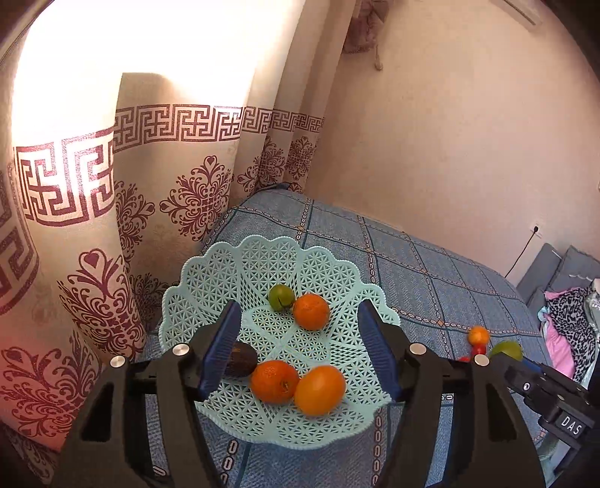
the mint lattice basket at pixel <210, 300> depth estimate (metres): 0.213
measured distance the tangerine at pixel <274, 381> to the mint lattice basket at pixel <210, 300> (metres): 0.105
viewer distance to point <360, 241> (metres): 0.422
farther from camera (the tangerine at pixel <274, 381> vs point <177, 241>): point <177, 241>
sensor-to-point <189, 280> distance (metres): 0.193
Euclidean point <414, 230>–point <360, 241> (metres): 0.875
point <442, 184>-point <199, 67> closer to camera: point <199, 67>
